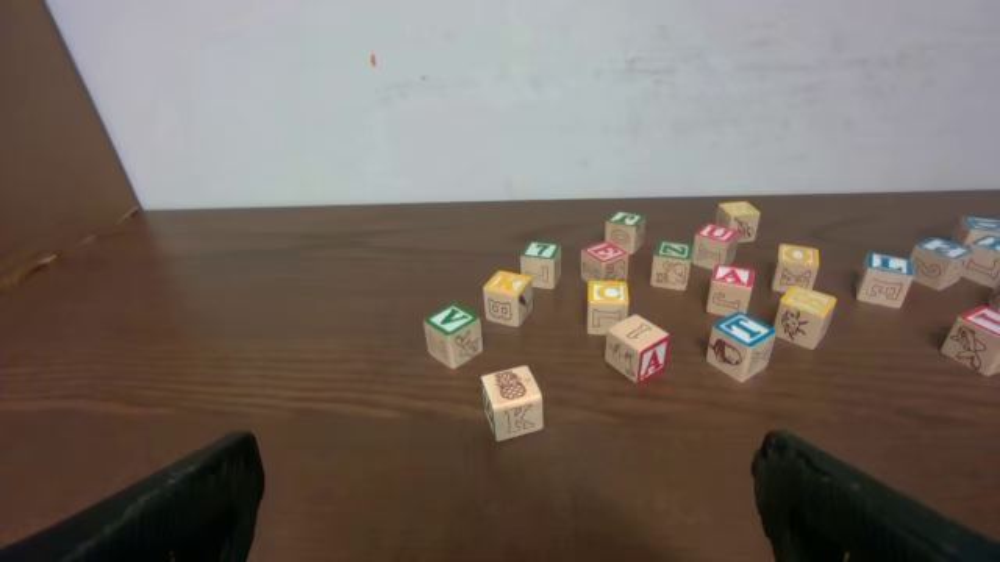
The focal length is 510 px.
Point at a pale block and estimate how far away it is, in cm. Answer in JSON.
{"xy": [508, 297], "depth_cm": 38.9}
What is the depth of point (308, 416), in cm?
33.3
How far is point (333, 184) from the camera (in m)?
0.63
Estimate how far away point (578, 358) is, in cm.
36.6
